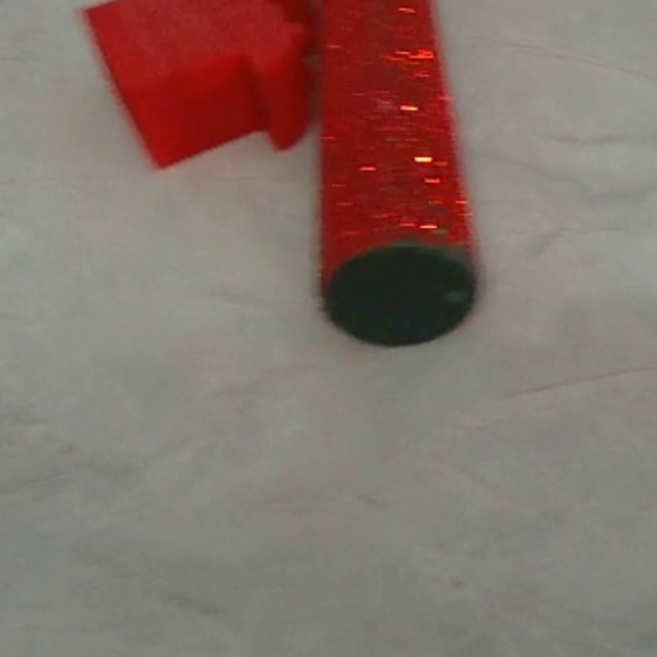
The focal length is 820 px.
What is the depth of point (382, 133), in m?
0.21
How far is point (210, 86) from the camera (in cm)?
25.7
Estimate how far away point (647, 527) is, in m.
0.17
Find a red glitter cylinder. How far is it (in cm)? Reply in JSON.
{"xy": [394, 104], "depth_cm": 22.1}
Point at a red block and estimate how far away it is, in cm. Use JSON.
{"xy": [195, 52], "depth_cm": 25.7}
